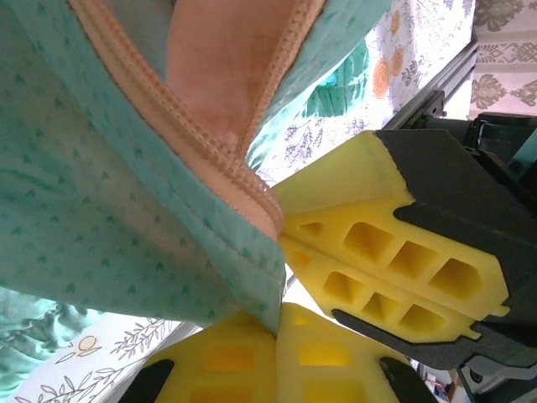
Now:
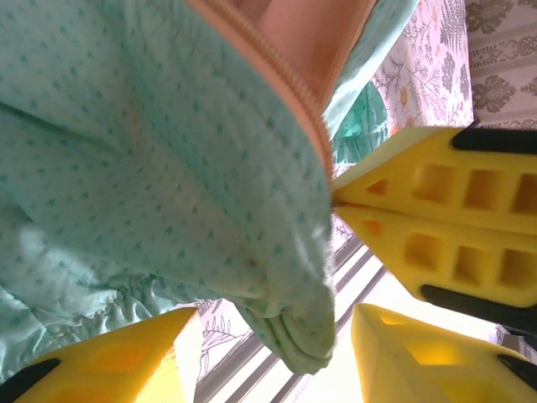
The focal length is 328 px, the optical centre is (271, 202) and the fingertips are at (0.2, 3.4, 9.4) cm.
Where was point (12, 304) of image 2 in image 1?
out of view
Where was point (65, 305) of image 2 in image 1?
[10, 315]
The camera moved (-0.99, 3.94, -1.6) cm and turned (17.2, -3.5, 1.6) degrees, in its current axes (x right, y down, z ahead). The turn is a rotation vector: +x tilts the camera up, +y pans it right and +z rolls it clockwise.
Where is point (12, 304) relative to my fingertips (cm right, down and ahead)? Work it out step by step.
In image 1: out of view, so can't triangulate
Depth by eye ≈ 11.4 cm
Right of the camera = (x - centre x) × depth / focal length = (12 - 271) × 11.4 / 328 = -9.0 cm
Down from the camera = (y - centre y) × depth / focal length = (304 - 202) × 11.4 / 328 = 3.5 cm
From the fingertips = (right, down, depth) - fingertips = (-9.0, 3.5, 11.4) - (0.2, 3.4, 9.4) = (-9.2, 0.1, 2.0) cm
Would closing now pinch that exact spot? no
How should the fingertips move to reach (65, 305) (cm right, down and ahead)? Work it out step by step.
In image 1: (10, 315)
Lens distortion: small
Without the rotation = (10, 315) rotated by (-17.2, 3.5, -1.6) degrees = (6, 441)
Shift in y = 441 - 305 = 136 px
Pixels from centre = 441 - 202 = 239 px
Depth = (focal length × move down - pixels from centre × move ahead) / shift = (328 × 3.94 - 239 × (-1.6)) / 136 = (1292.32 - (-382.4)) / 136 = 1674.72 / 136 = 12.3 cm
Right of the camera = (x - centre x) × depth / focal length = (65 - 271) × 12.3 / 328 = -7.7 cm
Down from the camera = (y - centre y) × depth / focal length = (305 - 202) × 12.3 / 328 = 3.9 cm
From the fingertips = (right, down, depth) - fingertips = (-7.7, 3.9, 12.3) - (0.2, 3.4, 9.4) = (-7.9, 0.5, 2.9) cm
Would closing now pinch that exact spot? no
